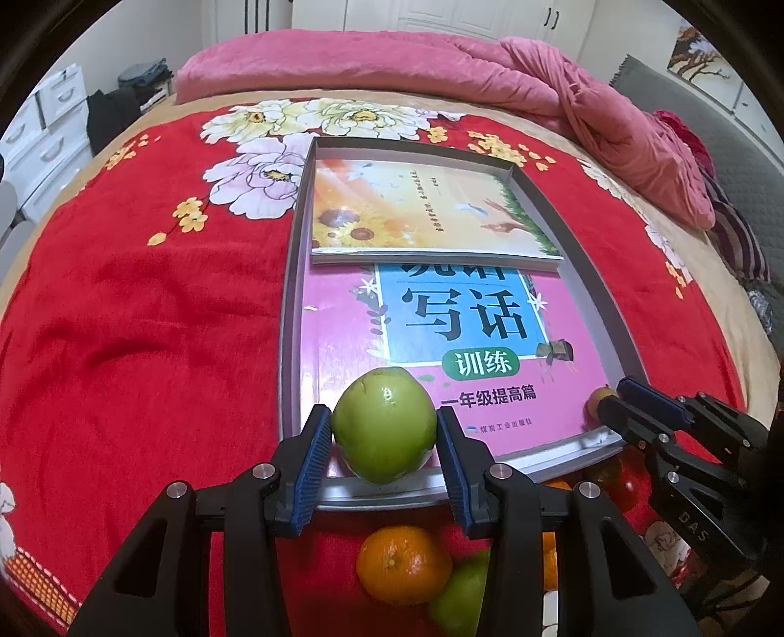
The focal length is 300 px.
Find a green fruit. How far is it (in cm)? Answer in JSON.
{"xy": [385, 414], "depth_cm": 9.9}
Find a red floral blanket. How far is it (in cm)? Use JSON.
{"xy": [140, 328], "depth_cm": 15.3}
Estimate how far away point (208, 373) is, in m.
0.151
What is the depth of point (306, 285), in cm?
18.3
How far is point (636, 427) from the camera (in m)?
0.115
